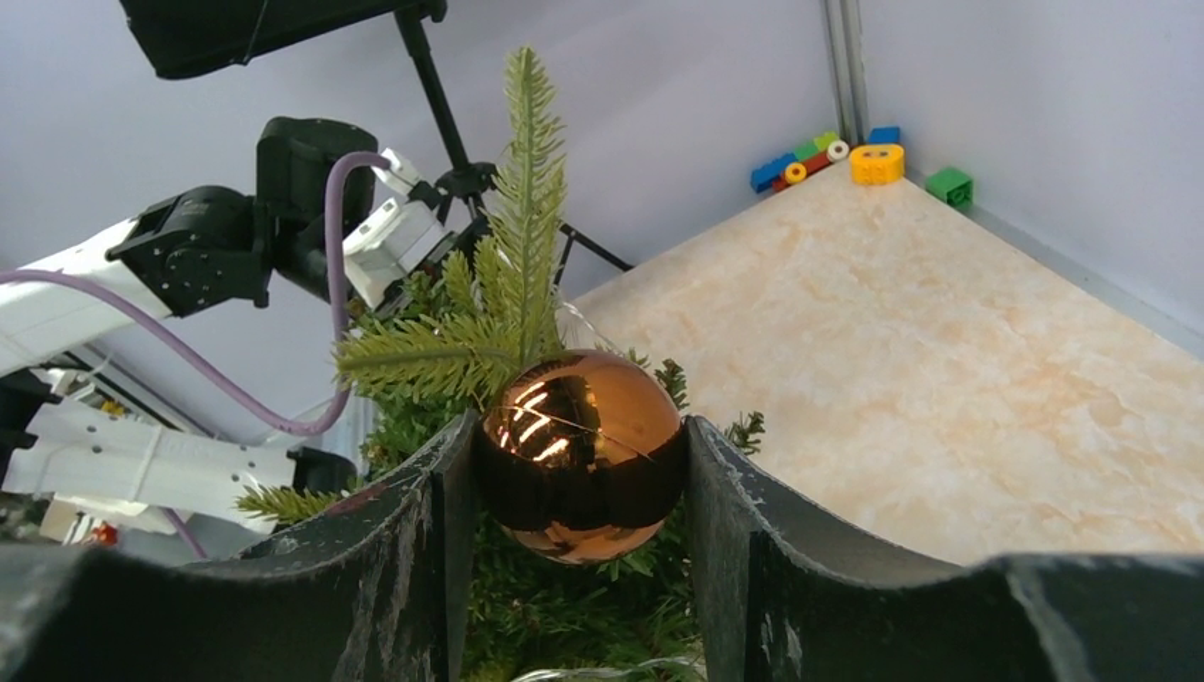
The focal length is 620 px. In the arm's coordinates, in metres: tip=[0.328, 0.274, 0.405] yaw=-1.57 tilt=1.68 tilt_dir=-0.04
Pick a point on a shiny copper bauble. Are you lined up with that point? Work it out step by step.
Shiny copper bauble: pixel (578, 446)
Going straight down, the gripper lands at: (586, 429)
Gap right in the picture ≈ 0.006 m
Gap up in the picture ≈ -0.020 m
Picture right, in the arm's axes = (cos(yaw), sin(yaw)) = (cos(-1.57), sin(-1.57)) = (0.001, -1.000)
Picture up, in the arm's axes = (-sin(yaw), cos(yaw)) = (1.000, 0.001)
Move = gap right · picture right + gap up · picture up = 0.006 · (0.001, -1.000) + (-0.020) · (1.000, 0.001) = (-0.020, -0.006) m
Goal = tip + move = (0.328, 0.274) + (-0.020, -0.006) = (0.308, 0.268) m
Length of the move = √((-0.020)² + (-0.006)²) = 0.021 m
Lined up (within 0.02 m)? 0.021 ≥ 0.02, so no
